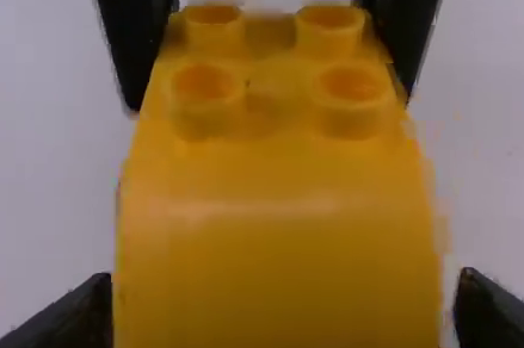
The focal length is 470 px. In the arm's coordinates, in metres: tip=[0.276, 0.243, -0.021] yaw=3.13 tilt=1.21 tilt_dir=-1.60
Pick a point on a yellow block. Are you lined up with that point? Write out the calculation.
Yellow block: pixel (278, 262)
Spot straight below the gripper: (287, 297)
Offset right in the picture ≈ -0.004 m
Offset up in the picture ≈ -0.017 m, after correcting for the viewing angle (in raw pixels, the point is above the landing spot)
Picture right, in the arm's axes = (cos(yaw), sin(yaw)) = (cos(3.13), sin(3.13)) = (-1.000, 0.012)
Picture up, in the arm's axes = (-sin(yaw), cos(yaw)) = (-0.012, -1.000)
Move = offset right · picture right + offset up · picture up = -0.004 · (-1.000, 0.012) + (-0.017) · (-0.012, -1.000) = (0.004, 0.017) m
New position = tip + move = (0.276, 0.243) + (0.004, 0.017) = (0.280, 0.260) m
Distance to move = √(0.004² + 0.017²) = 0.017 m
Lined up (within 0.02 m)? 0.017 < 0.02, so yes
